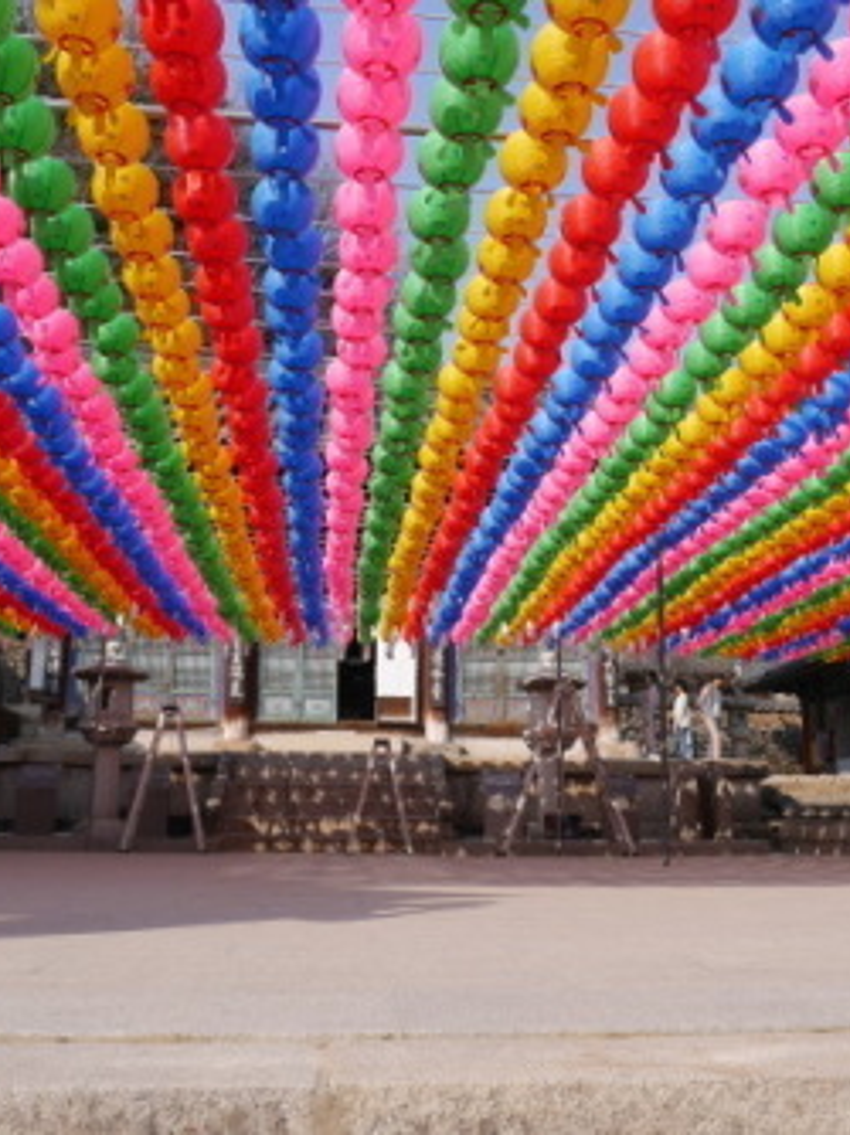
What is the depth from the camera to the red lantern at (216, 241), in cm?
622.3
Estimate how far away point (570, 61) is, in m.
4.82
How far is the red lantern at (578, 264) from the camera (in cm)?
647.5
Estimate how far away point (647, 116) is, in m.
5.14
